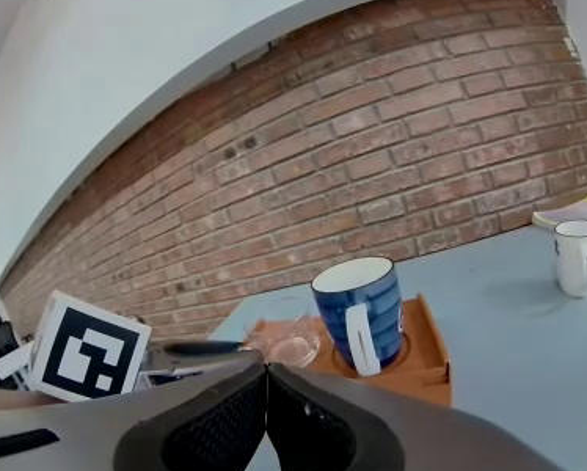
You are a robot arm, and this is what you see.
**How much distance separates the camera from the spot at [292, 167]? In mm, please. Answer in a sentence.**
The depth of the spot at [292, 167] is 629 millimetres.

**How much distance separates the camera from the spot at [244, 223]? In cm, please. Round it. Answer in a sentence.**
In camera coordinates, the spot at [244, 223] has a depth of 69 centimetres.

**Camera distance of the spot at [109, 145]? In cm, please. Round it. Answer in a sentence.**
The distance from the camera to the spot at [109, 145] is 66 centimetres.

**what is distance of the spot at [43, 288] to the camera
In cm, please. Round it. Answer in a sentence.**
The spot at [43, 288] has a depth from the camera of 119 centimetres.

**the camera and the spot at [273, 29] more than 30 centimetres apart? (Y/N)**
Y.

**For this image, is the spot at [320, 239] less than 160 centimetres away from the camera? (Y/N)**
Y.

